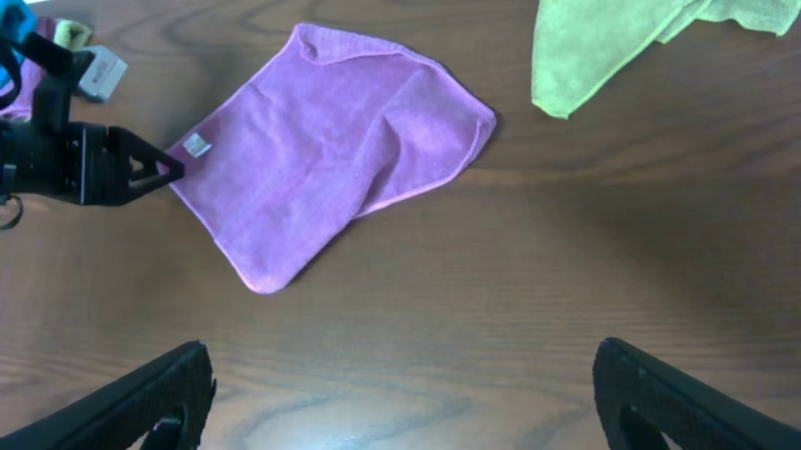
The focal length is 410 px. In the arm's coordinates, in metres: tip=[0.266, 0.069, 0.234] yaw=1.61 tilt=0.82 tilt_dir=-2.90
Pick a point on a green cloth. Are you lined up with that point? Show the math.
Green cloth: at (593, 33)
Spot straight below the gripper: (465, 378)
Error right in the image ≈ 0.136 m
Error up in the image ≈ 0.298 m
Image right, in the arm's axes = (cos(yaw), sin(yaw)) = (cos(1.61), sin(1.61)) = (-0.039, 0.999)
Image up, in the arm's axes = (-sin(yaw), cos(yaw)) = (-0.999, -0.039)
Move = error right × image right + error up × image up = 0.136 × (-0.039, 0.999) + 0.298 × (-0.999, -0.039) = (-0.303, 0.124) m
Goal = tip + move = (0.266, 0.069) + (-0.303, 0.124) = (-0.037, 0.193) m
Length of the move = √((-0.303)² + 0.124²) = 0.327 m
Lined up (within 0.02 m)? 0.327 ≥ 0.02, so no
